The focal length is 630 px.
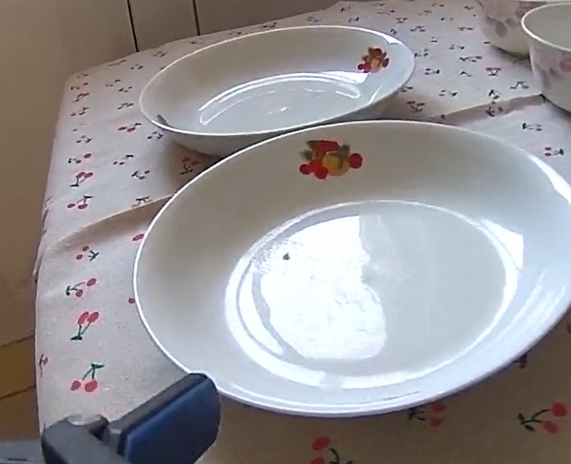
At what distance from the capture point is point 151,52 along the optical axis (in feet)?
1.86

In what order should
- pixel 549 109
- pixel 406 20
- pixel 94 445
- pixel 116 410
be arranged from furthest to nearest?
1. pixel 406 20
2. pixel 549 109
3. pixel 116 410
4. pixel 94 445

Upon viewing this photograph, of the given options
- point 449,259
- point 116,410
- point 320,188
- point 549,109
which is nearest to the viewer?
point 116,410

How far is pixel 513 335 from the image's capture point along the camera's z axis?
20.0cm

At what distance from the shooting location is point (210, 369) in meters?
0.20

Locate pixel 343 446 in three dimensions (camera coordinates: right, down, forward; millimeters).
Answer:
(17, 71, 197)

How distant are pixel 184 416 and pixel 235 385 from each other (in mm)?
72

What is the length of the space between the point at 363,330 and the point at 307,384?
33mm

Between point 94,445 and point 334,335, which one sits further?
point 334,335

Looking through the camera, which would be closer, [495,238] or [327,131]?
[495,238]

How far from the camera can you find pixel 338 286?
0.849ft

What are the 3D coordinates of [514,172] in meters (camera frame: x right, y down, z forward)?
(0.102, -0.027, 0.267)

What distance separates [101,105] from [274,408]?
0.37 m

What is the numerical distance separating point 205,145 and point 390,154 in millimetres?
108

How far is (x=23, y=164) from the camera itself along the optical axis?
825 mm

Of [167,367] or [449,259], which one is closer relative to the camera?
[167,367]

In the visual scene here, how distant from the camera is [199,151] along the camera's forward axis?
0.36m

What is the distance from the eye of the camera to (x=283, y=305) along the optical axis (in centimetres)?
25.3

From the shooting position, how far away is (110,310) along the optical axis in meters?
0.28

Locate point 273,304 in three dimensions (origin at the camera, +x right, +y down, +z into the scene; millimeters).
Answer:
(-5, 29, 254)

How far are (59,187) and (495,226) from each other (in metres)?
0.27

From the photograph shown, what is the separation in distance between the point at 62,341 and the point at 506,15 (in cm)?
36.7

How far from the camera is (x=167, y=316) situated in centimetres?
22.8
